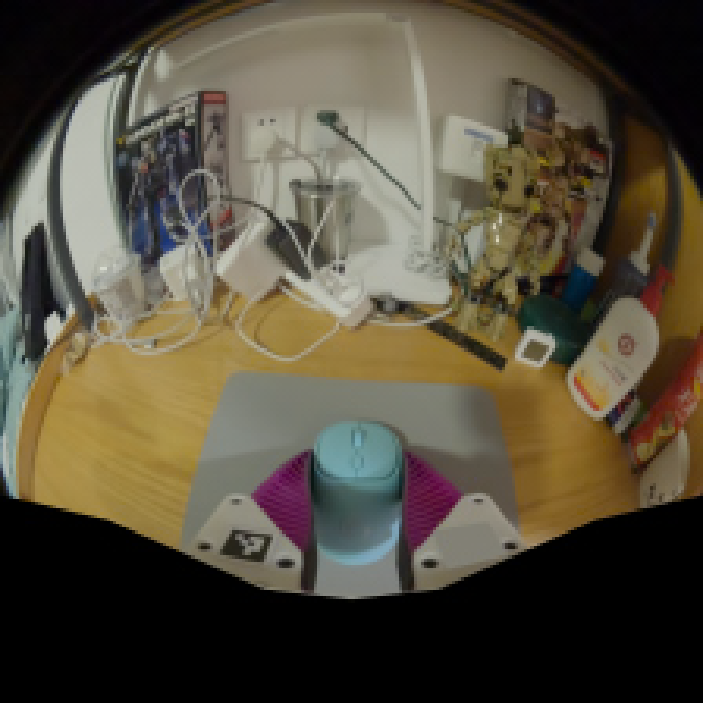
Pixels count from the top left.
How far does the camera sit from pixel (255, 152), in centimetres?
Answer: 30.2 cm
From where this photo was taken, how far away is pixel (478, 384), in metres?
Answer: 0.260 m
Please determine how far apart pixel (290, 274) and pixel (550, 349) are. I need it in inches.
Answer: 12.9 in
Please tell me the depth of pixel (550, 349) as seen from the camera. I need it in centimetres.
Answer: 25.8 cm
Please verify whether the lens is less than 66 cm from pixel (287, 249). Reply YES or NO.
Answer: YES
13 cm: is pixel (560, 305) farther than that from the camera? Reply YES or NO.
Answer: YES
